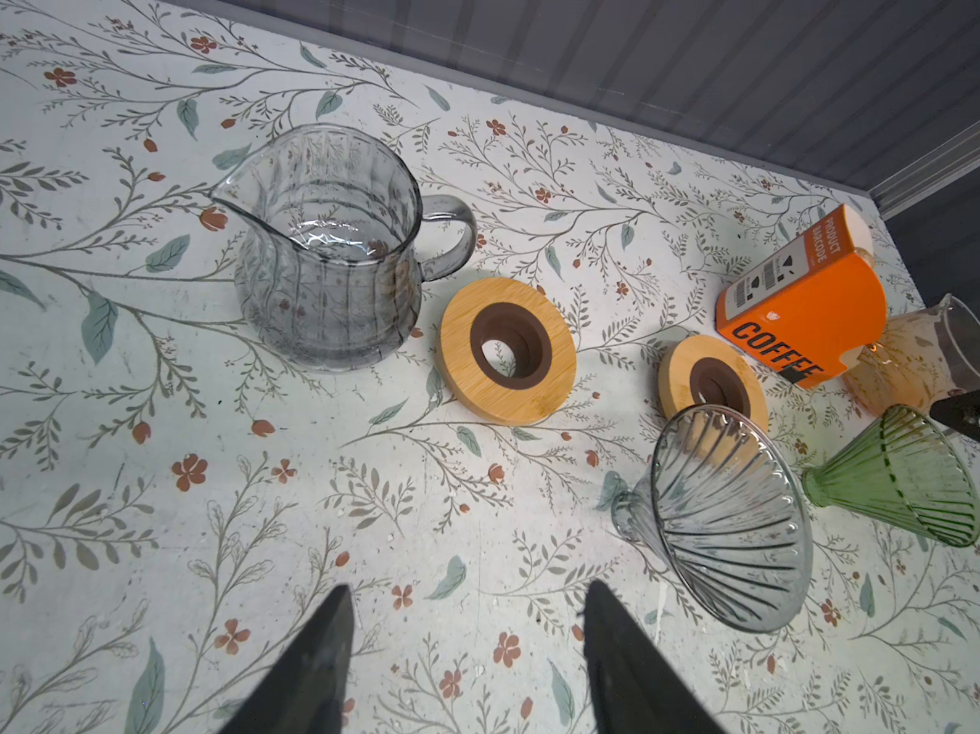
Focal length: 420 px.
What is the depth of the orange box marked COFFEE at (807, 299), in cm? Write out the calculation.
Actual size ≈ 11.5 cm
Opposite edges: (774, 253), (855, 364)
Size in pixels = √((855 - 774)² + (364 - 253)²) = 137 px
Distance = focal length × actual size / size in pixels = 420 × 11.5 / 137 = 35.3 cm
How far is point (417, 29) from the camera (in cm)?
39.3
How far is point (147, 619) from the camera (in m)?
0.19
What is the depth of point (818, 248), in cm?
32.5
